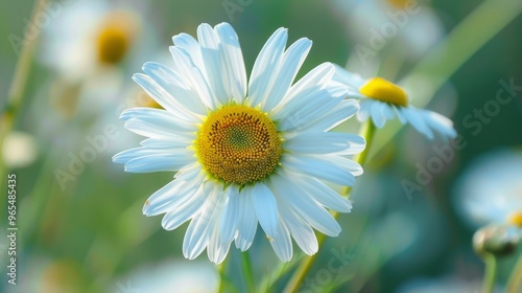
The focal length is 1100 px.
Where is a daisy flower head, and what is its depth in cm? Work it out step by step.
Position in the image: (242, 144)
Edges: (146, 63), (336, 234)
Apparent size = sqrt((336 - 146)^2 + (234 - 63)^2) = 256 px
Physical size ≈ 4.8 cm
Depth = focal length * physical size / apparent size = 1100 * 4.8 / 256 = 20.6 cm
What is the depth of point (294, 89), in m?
0.208
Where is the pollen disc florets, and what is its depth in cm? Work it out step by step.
Position in the image: (238, 144)
Edges: (197, 135), (280, 154)
Apparent size = sqrt((280 - 197)^2 + (154 - 135)^2) = 85 px
Physical size ≈ 1.6 cm
Depth = focal length * physical size / apparent size = 1100 * 1.6 / 85 = 20.7 cm
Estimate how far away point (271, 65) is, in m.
0.207
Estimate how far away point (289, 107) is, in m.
0.208
